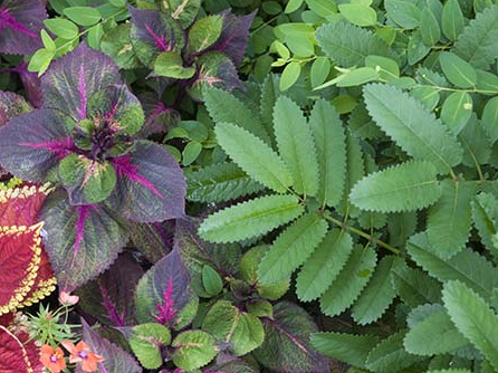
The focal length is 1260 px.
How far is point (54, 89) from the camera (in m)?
0.679
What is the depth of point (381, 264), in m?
0.660
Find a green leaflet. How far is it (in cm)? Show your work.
Pixel: (250, 218)
Opposite edges: (199, 233), (300, 204)
Span in the image = √((300 − 199)² + (233 − 204)²) = 105 px
Physical span ≈ 5.3 cm
Depth = focal length × physical span / span in the image = 1260 × 5.3 / 105 = 63.6 cm
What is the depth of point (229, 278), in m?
0.695
